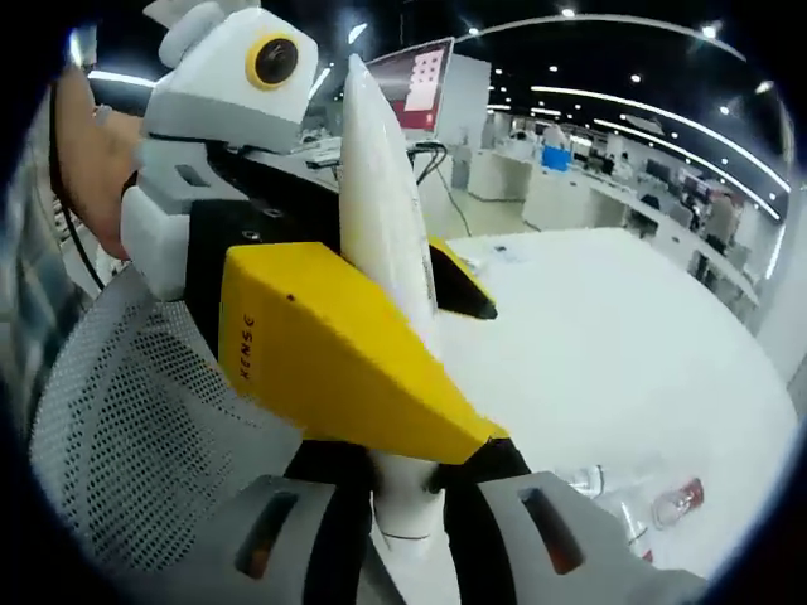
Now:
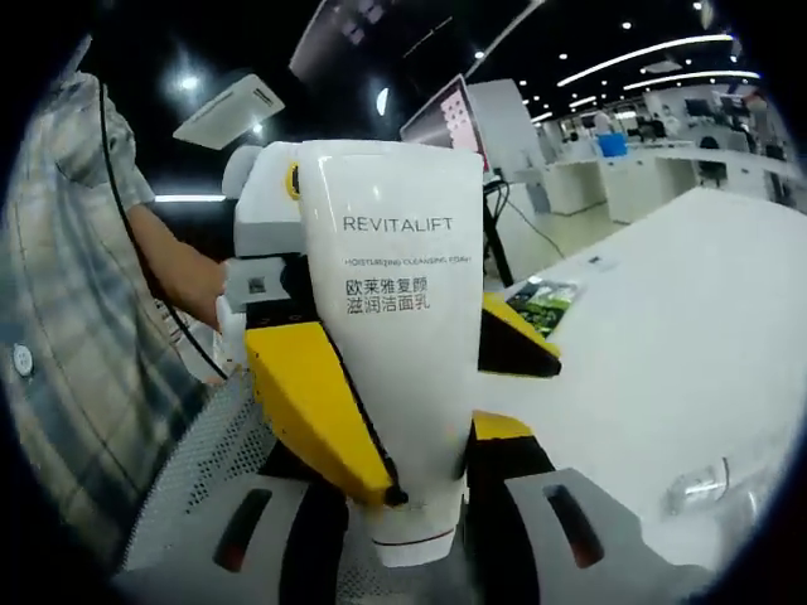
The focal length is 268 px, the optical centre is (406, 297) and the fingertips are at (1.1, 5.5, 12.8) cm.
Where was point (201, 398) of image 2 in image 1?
[76, 311]
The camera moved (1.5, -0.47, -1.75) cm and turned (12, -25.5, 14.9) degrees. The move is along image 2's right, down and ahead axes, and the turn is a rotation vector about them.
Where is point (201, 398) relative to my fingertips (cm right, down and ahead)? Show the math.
Same point in image 1: (76, 311)
Lens distortion: too large to triangulate
Estimated depth ≈ 13.5 cm
Right of the camera ≈ -14.2 cm
Down from the camera ≈ 7.0 cm
From the fingertips = (right, down, depth) − fingertips = (-14.2, 7.0, 13.5) − (1.1, 5.5, 12.8) = (-15.3, 1.5, 0.7) cm
Would closing now pinch that exact spot? no
